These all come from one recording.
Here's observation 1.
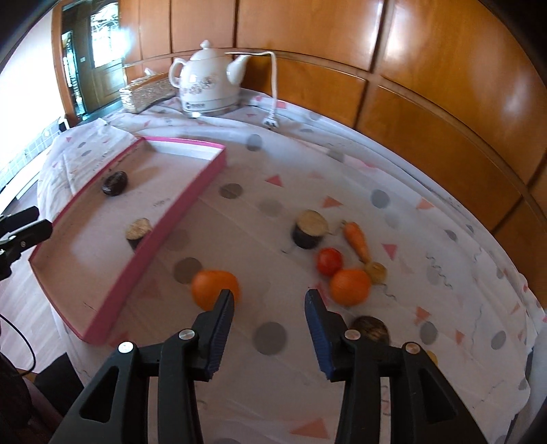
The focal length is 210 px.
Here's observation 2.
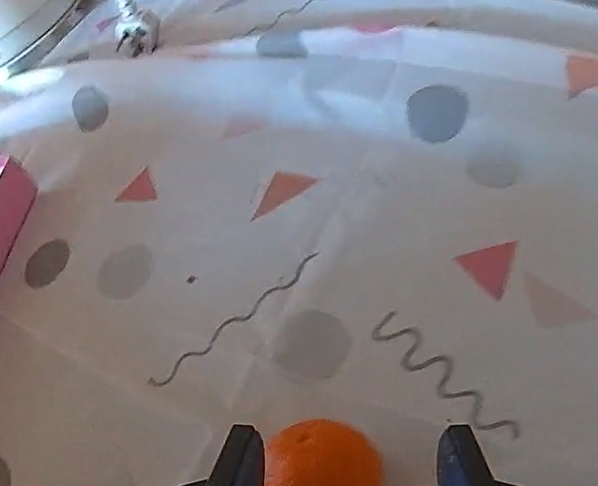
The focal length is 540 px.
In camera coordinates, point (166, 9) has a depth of 42 cm.
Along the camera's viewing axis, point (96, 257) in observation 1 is 19 cm out.
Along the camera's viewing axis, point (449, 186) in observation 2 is 23 cm out.
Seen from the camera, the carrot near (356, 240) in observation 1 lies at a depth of 23 cm.
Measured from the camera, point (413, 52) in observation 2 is 25 cm away.
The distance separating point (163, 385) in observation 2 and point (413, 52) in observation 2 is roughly 19 cm.
